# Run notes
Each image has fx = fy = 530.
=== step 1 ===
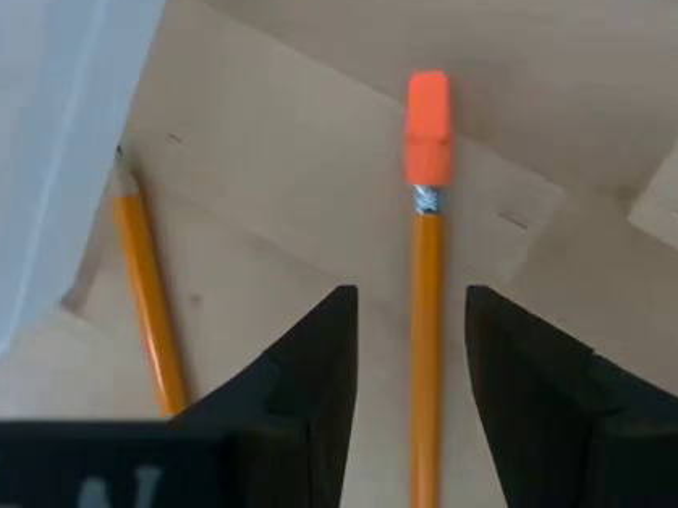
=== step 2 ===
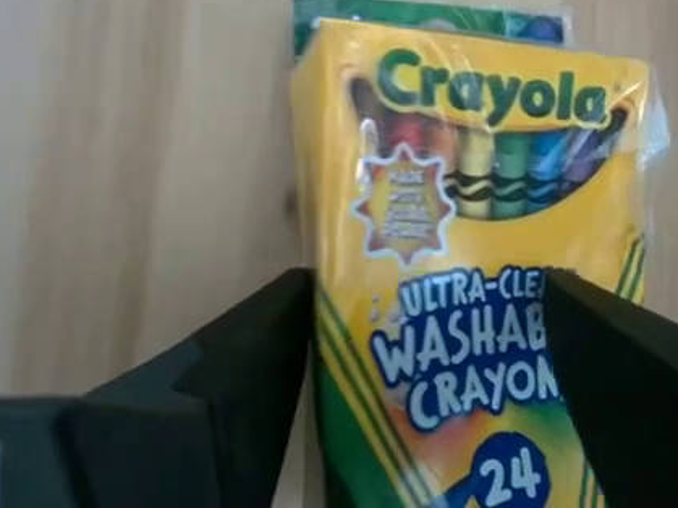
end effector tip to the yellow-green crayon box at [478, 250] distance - 2.0 cm
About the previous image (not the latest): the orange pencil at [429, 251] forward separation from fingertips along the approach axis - 2.1 cm
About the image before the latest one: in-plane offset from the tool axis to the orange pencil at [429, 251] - 0.4 cm to the right, 0.3 cm up
